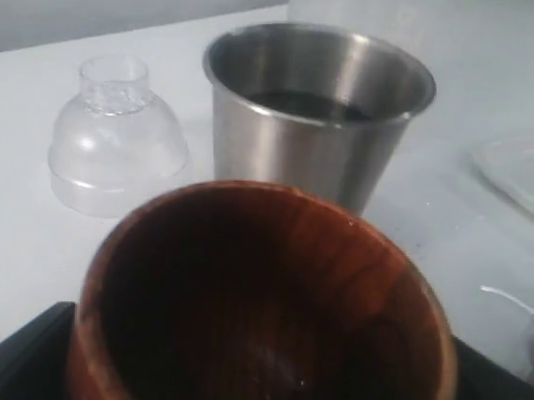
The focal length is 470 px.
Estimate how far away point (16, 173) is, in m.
0.312
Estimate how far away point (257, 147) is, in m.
0.167
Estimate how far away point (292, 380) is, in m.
0.127
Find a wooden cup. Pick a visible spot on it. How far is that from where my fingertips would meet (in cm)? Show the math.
Where the fingertips would meet: at (231, 329), depth ≈ 12.0 cm
Wooden cup: at (255, 331), depth ≈ 12.9 cm
Ahead = object depth - fingertip depth = 12.9 - 12.0 = 0.9 cm
Right of the fingertips ≈ 0.7 cm
Down from the fingertips ≈ 0.3 cm
Distance = √(ahead² + right² + down²) = √(0.9² + 0.7² + 0.3²) = 1.2 cm
